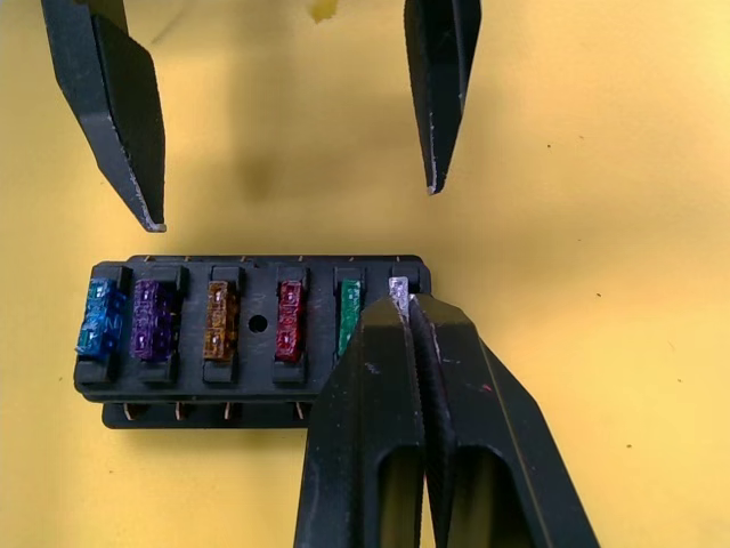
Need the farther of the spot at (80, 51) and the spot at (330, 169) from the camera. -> The spot at (330, 169).
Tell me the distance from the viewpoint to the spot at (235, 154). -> Approx. 15.6 cm.
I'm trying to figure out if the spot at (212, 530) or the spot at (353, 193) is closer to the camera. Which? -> The spot at (212, 530).
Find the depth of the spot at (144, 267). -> Approx. 12.4 cm.
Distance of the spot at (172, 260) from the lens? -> Approx. 12.9 cm.
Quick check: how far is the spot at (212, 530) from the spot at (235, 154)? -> Approx. 11.8 cm.
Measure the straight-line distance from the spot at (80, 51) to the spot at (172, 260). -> Approx. 5.6 cm.
